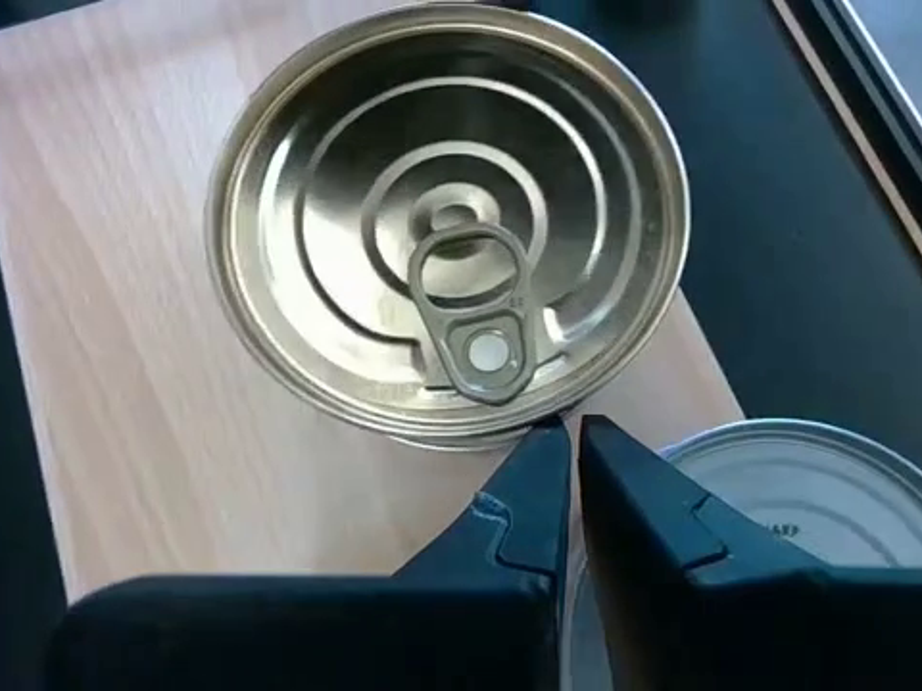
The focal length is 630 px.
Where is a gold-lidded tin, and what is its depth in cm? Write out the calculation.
Position in the image: (454, 123)
Opposite edges: (284, 383), (610, 58)
Apparent size = √((610 - 284)² + (383 - 58)²) = 460 px
True size ≈ 8.9 cm
Distance from the camera = focal length × true size / apparent size = 630 × 8.9 / 460 = 12.2 cm
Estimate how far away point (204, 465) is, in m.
0.189
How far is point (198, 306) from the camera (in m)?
0.202
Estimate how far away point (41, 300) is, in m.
0.199
